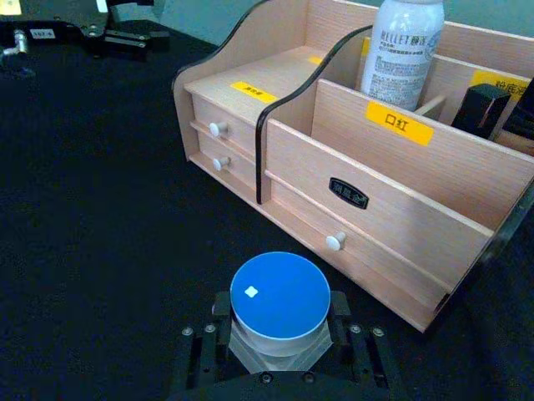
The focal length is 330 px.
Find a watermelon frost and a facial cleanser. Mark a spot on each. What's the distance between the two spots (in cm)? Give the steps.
Watermelon frost: pixel (279, 294), depth ≈ 15.3 cm
Facial cleanser: pixel (401, 58), depth ≈ 21.6 cm
Offset across the image ≈ 16.2 cm
Depth offset = 21.6 - 15.3 = 6.3 cm
Distance = sqrt(offset across the image^2 + depth offset^2) = sqrt(16.2^2 + 6.3^2) = 17.4 cm
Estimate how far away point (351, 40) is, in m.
0.269
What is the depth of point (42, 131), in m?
0.399
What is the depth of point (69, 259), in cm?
25.9
